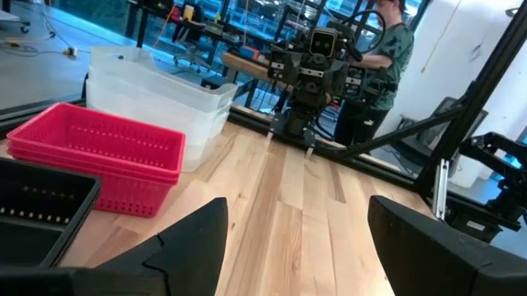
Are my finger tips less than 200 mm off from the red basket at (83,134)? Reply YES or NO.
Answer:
NO
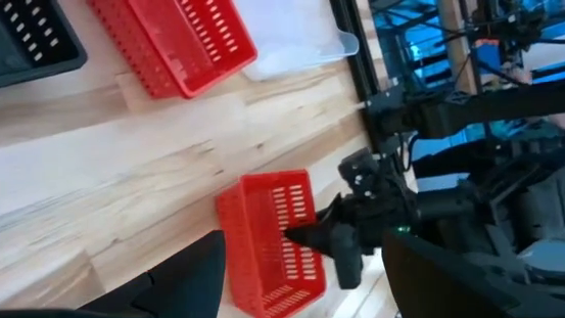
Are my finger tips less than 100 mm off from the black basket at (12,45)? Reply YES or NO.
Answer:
NO
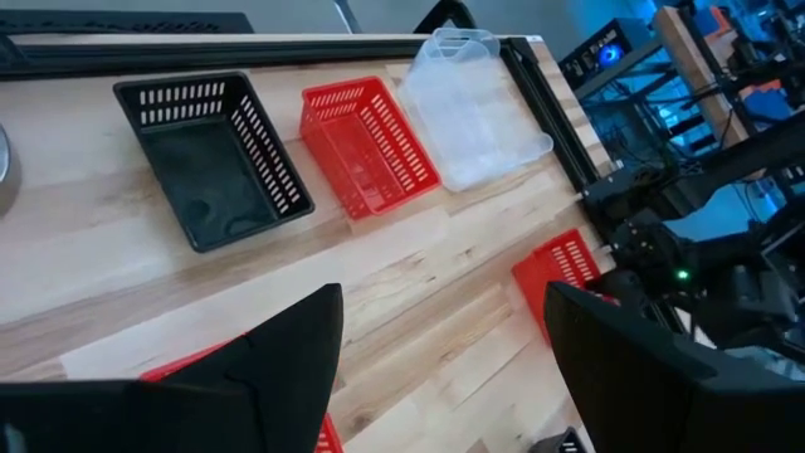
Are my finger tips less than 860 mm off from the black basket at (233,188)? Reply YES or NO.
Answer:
YES
